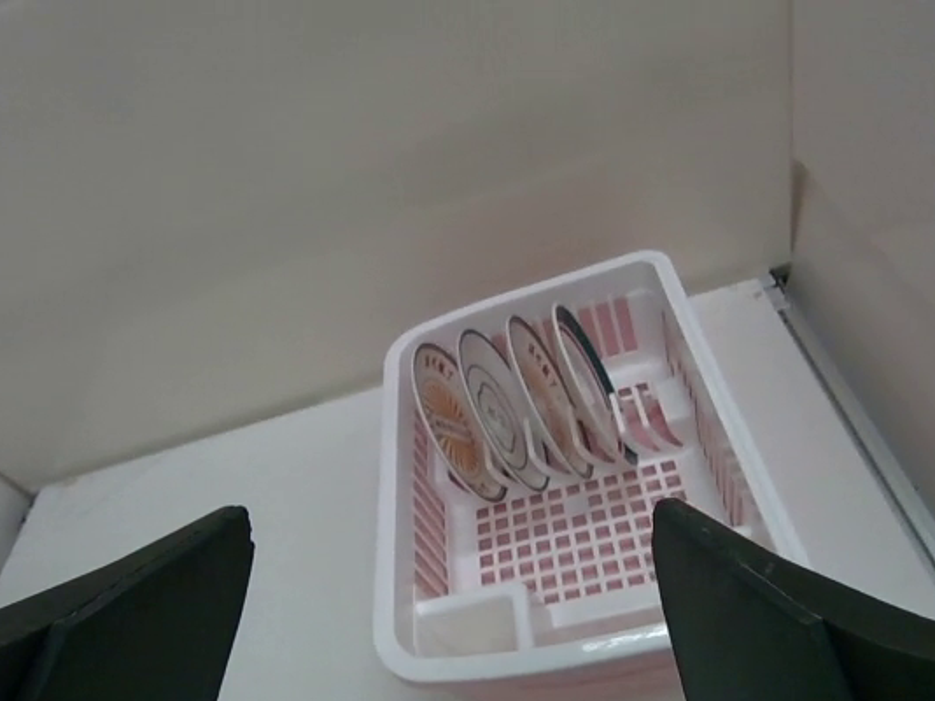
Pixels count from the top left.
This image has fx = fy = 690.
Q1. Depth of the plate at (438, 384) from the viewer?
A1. 73.3 centimetres

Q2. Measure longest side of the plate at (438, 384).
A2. 16.9 centimetres

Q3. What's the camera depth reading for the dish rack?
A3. 55.2 centimetres

